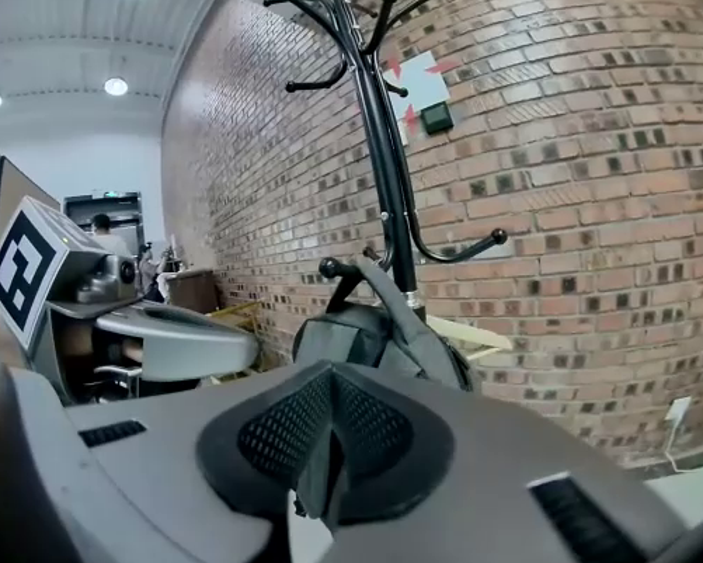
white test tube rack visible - NO.
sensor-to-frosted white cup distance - Not in this picture.
line length the coat rack at x=375, y=139 to point x=449, y=159 - 0.43 m.
